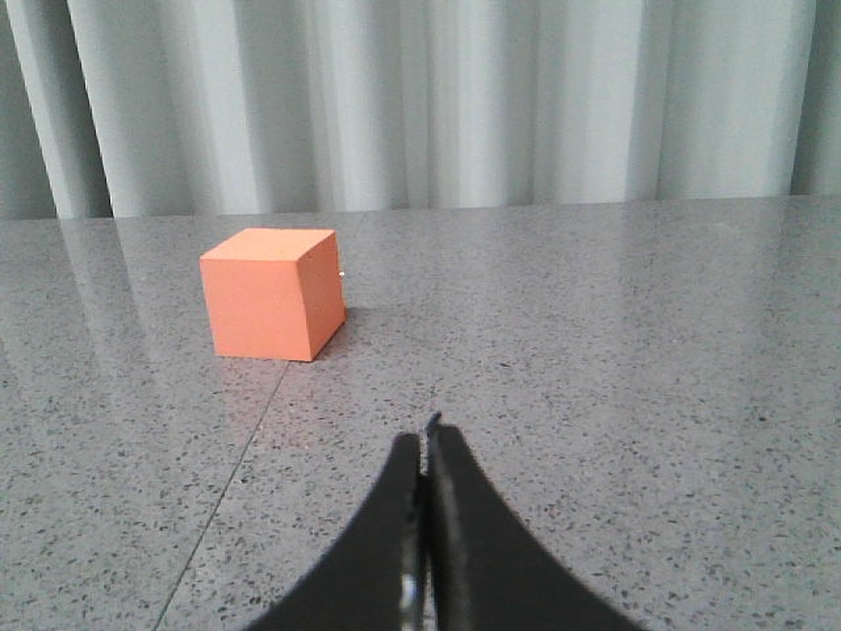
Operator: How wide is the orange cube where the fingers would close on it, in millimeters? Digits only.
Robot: 84
